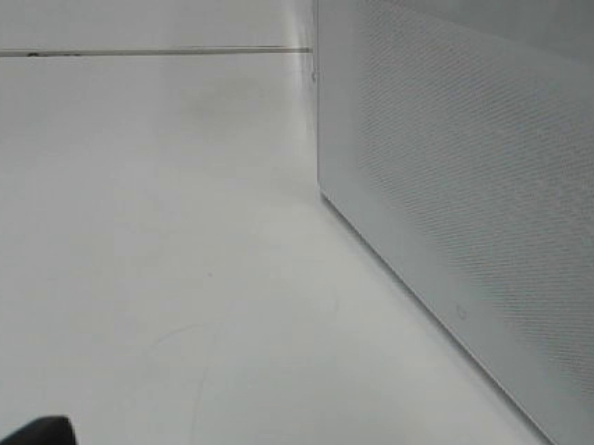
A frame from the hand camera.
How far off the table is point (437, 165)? 122 millimeters
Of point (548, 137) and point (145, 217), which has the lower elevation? point (145, 217)
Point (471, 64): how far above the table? 190 millimeters
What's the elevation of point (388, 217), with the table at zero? 50 millimeters
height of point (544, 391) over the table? 36 millimeters
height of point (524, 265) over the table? 108 millimeters
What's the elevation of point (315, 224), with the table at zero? 0 millimeters
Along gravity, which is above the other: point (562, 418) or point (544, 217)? point (544, 217)
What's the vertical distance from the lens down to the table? 366 millimeters
